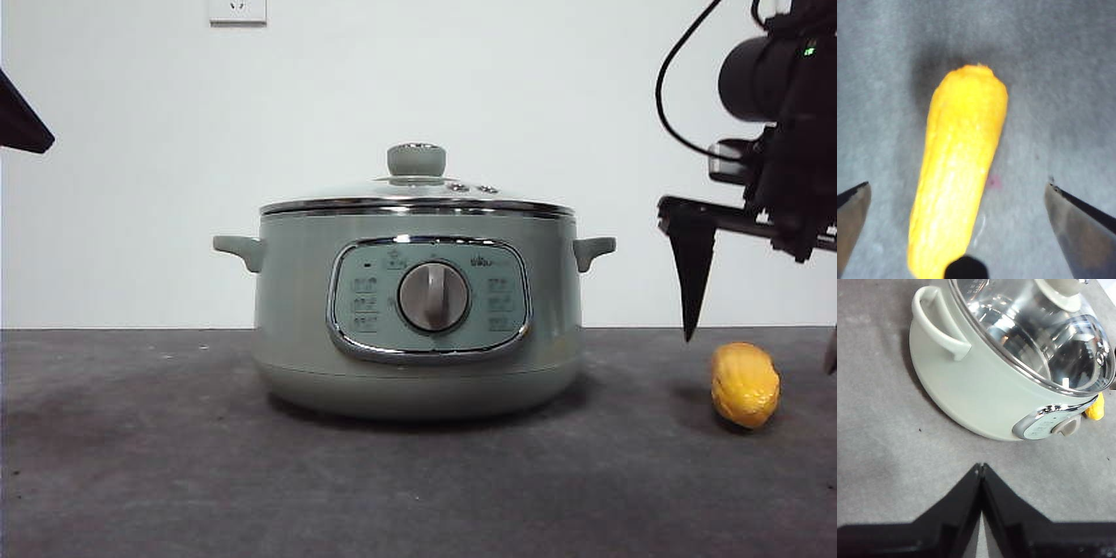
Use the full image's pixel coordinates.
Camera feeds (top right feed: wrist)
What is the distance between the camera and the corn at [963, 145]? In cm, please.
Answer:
It's 13.4 centimetres away.
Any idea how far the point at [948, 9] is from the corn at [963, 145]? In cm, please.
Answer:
The distance is about 8.7 centimetres.
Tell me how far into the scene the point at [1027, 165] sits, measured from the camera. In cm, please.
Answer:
16.9 centimetres from the camera.
